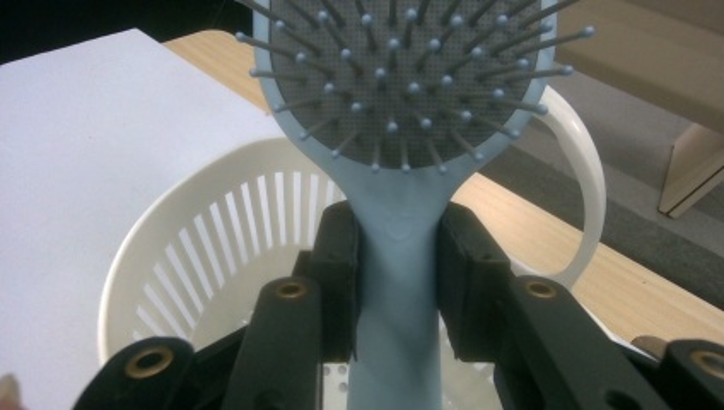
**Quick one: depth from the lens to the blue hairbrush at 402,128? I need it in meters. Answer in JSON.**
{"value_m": 0.082}

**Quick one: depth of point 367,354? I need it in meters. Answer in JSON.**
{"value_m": 0.094}

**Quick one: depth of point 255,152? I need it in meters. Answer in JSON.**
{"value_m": 0.151}

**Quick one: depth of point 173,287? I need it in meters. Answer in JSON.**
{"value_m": 0.144}

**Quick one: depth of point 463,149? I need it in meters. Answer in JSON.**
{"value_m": 0.083}

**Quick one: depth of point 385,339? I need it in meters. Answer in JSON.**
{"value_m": 0.092}

